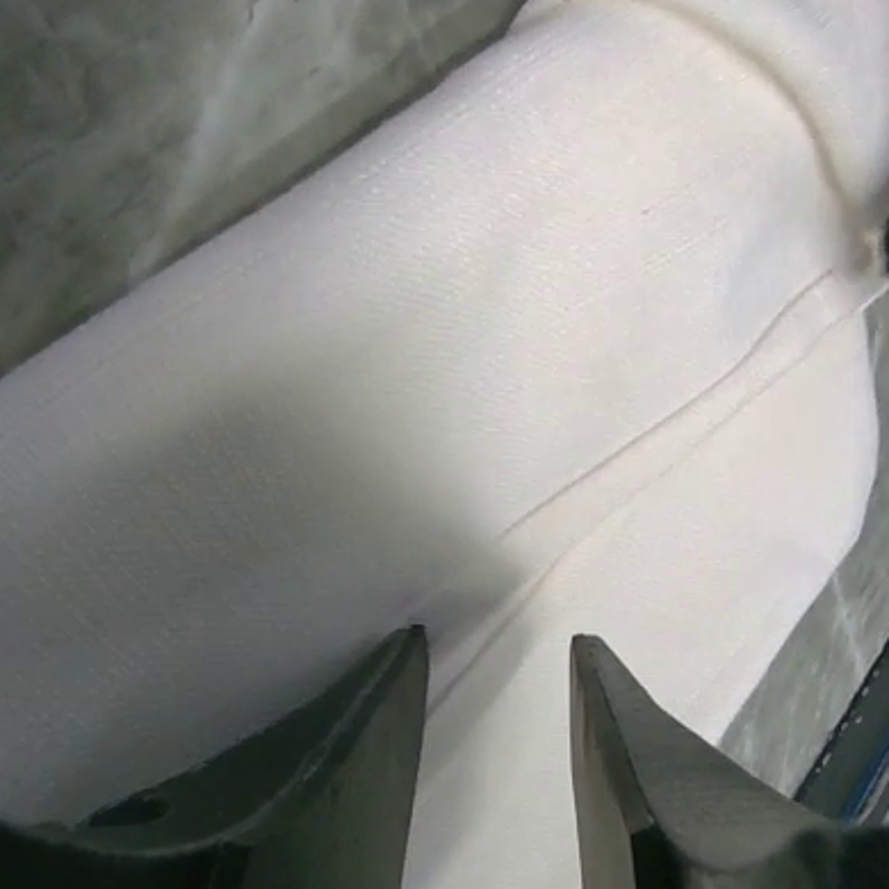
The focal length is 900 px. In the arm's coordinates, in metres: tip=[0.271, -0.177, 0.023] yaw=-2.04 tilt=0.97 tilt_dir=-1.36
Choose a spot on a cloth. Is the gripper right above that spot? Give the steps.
Cloth: pixel (518, 386)
Spot straight below the gripper: (455, 636)
Error right in the picture ≈ 0.012 m
Error up in the picture ≈ 0.043 m
Picture right, in the arm's axes = (cos(yaw), sin(yaw)) = (cos(-2.04), sin(-2.04)) = (-0.452, -0.892)
Picture up, in the arm's axes = (-sin(yaw), cos(yaw)) = (0.892, -0.452)
Move = error right × picture right + error up × picture up = 0.012 × (-0.452, -0.892) + 0.043 × (0.892, -0.452) = (0.033, -0.030) m
Goal = tip + move = (0.271, -0.177) + (0.033, -0.030) = (0.304, -0.207) m
Distance to move = √(0.033² + (-0.030)²) = 0.045 m
Lined up (within 0.02 m)? 0.045 ≥ 0.02, so no
